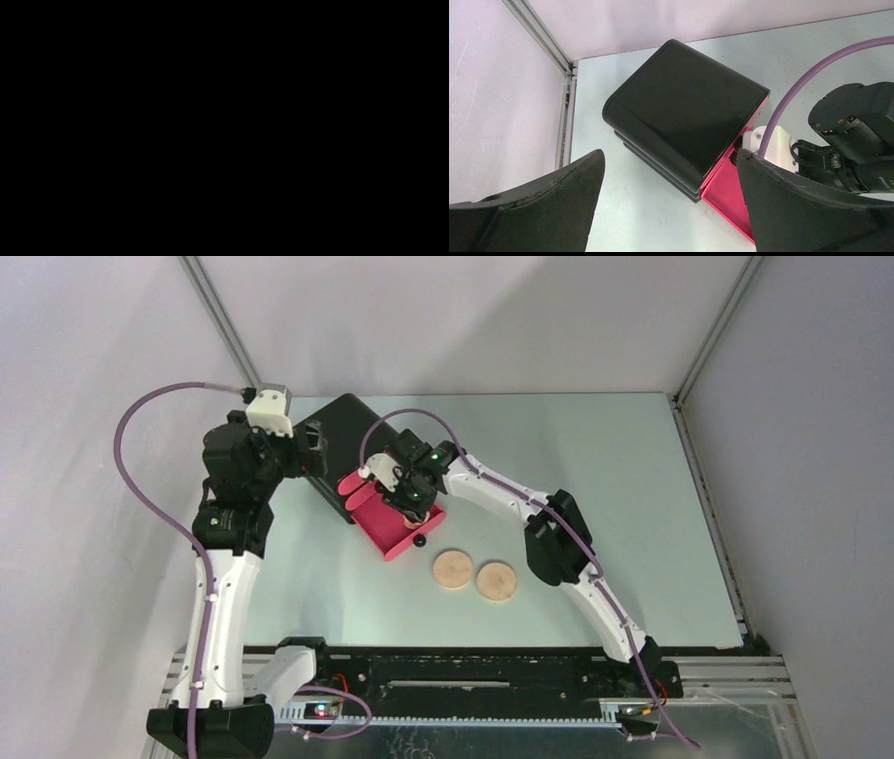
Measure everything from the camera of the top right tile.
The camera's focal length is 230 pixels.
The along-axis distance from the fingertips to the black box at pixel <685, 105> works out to 160 mm.
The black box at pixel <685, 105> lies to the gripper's right.
